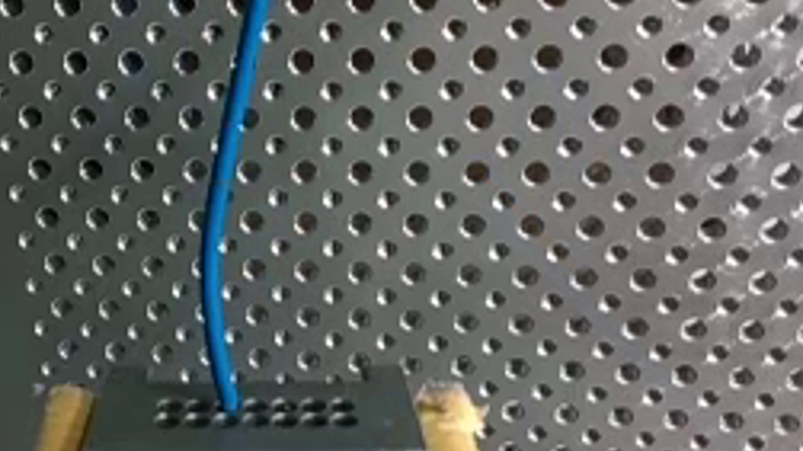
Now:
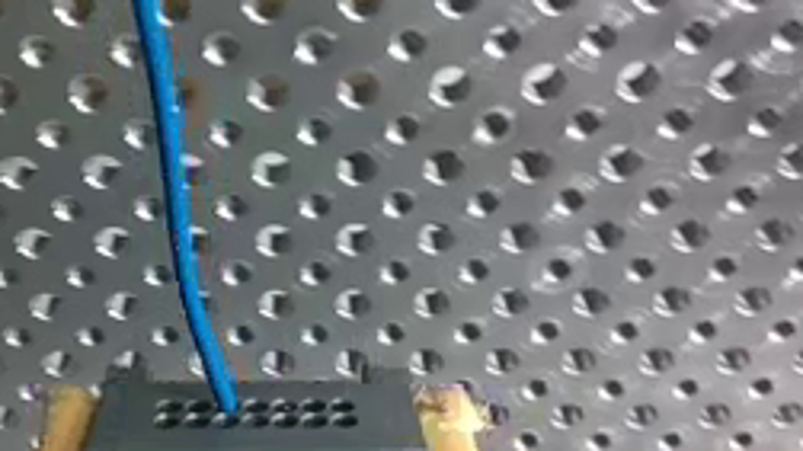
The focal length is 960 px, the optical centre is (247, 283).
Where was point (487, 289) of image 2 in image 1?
out of view
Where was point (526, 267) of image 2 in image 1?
out of view
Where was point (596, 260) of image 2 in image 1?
out of view
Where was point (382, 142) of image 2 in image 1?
[683, 447]
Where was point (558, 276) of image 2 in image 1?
out of view
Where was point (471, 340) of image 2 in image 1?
out of view
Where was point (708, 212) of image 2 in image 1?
out of view
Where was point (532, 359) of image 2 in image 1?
out of view
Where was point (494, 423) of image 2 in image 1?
out of view
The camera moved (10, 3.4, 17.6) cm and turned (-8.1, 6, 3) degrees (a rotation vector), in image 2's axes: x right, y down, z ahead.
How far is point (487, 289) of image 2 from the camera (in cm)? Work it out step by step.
Same point in image 1: out of view, so can't triangulate
Depth by eye ≈ 24.6 cm
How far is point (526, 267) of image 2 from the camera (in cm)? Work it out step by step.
Same point in image 1: out of view, so can't triangulate
Depth by eye ≈ 24.1 cm
